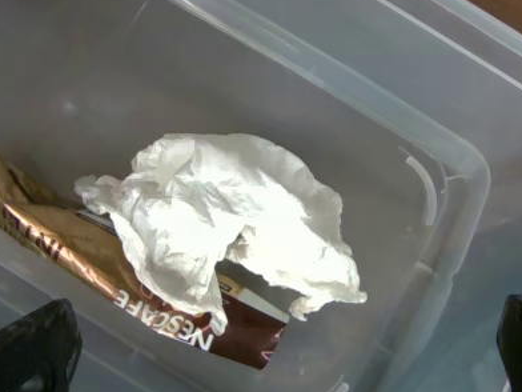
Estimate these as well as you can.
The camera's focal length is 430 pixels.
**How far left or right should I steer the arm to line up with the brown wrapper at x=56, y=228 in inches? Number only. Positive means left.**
4.0

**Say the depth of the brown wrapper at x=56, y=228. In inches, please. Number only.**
7.4

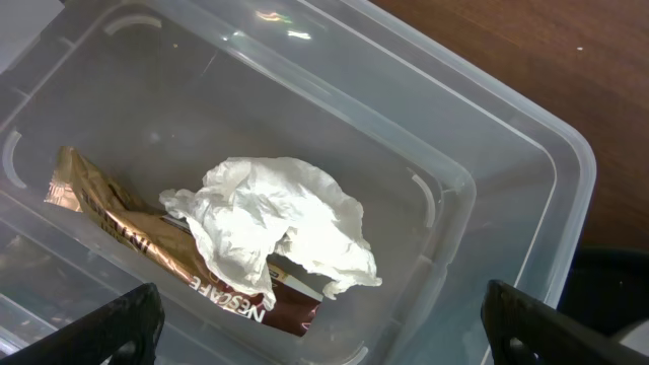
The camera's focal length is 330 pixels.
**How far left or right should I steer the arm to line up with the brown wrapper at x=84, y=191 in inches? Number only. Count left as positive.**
5.4

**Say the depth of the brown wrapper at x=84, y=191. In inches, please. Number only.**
7.3

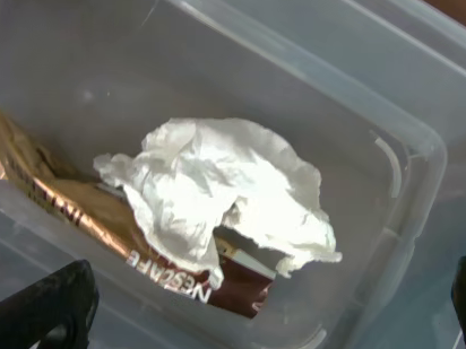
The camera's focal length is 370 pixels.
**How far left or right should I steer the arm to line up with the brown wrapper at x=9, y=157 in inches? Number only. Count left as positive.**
5.4

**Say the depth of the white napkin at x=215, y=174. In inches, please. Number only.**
6.7

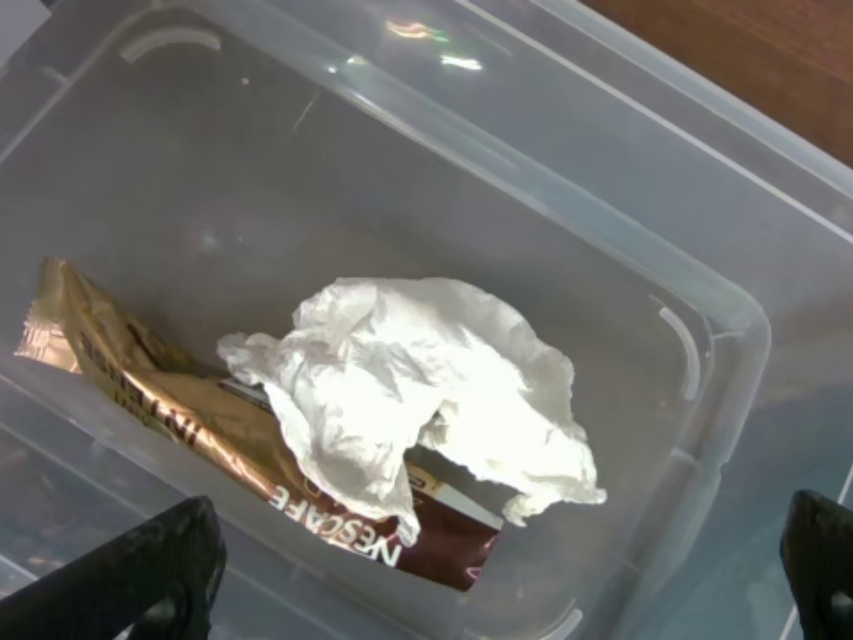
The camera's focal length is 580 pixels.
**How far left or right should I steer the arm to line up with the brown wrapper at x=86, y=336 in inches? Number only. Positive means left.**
5.4

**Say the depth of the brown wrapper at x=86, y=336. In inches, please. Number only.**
7.3

